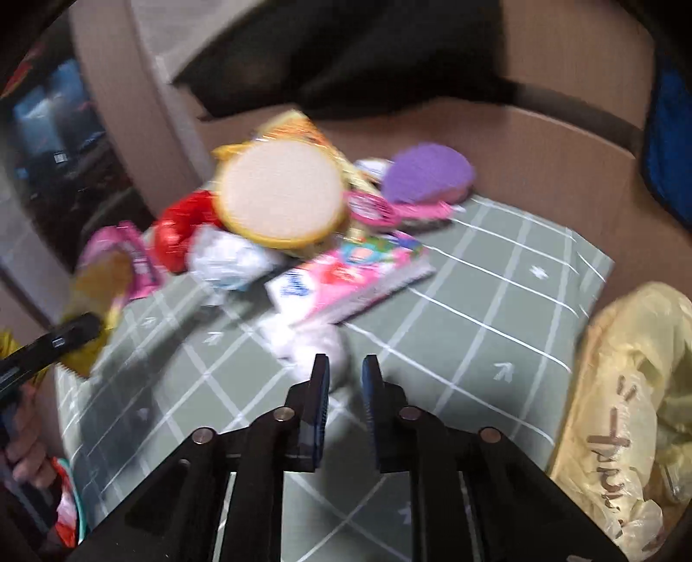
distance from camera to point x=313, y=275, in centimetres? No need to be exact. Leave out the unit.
19
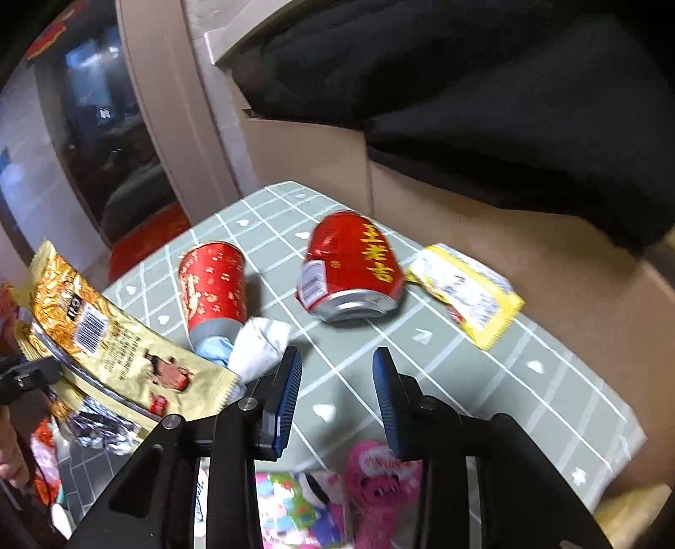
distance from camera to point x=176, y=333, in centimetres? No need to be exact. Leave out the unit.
23
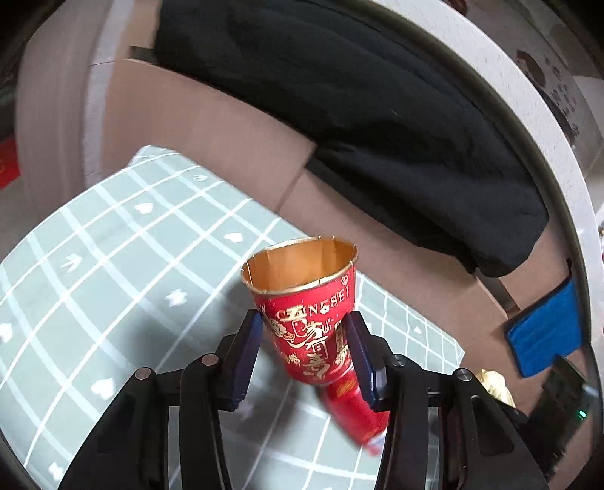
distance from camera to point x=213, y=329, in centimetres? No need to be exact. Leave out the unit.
17
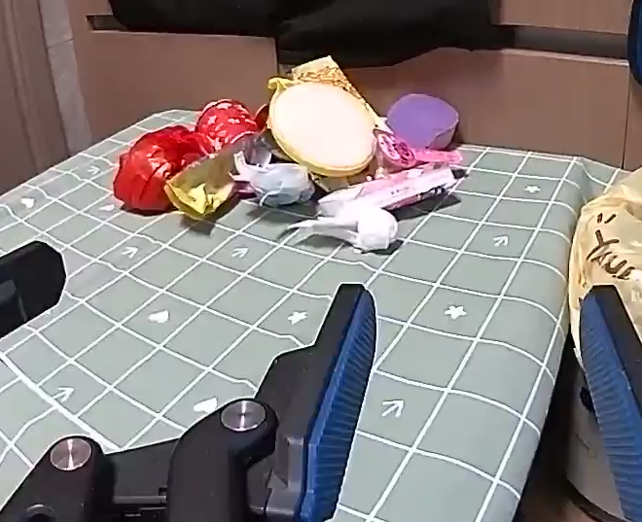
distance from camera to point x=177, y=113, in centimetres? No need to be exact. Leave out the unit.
85
